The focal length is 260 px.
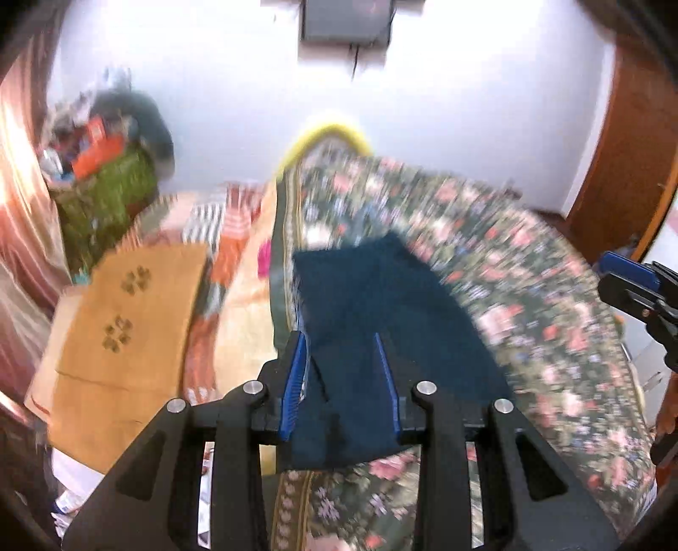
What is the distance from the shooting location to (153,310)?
386mm

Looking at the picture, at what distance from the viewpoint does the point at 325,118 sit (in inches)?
43.35

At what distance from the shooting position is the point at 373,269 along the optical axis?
0.356 m

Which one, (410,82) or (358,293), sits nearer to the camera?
(358,293)

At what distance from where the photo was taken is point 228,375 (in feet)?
0.979

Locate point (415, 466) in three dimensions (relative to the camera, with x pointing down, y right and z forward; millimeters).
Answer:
(209, 83, 217)

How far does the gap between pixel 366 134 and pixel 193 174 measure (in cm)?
94.0

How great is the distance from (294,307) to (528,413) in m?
0.353

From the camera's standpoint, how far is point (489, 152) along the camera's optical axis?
51.50 inches

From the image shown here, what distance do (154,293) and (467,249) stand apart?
2.051 feet

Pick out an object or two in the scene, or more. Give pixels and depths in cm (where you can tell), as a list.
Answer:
- floral bedspread [551, 339]: 29.8 cm
- dark blue pants [382, 305]: 31.5 cm
- wooden door [627, 148]
- striped blanket [220, 221]: 65.7 cm

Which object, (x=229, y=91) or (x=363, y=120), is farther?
(x=363, y=120)

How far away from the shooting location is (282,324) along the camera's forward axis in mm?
374

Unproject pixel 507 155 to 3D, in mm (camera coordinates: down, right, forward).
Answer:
(-778, 1109, 1326)

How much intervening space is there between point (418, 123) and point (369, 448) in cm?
140.7

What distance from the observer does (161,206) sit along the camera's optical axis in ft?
2.157

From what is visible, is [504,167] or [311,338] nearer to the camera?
[311,338]

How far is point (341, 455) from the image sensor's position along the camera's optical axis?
8.40 inches
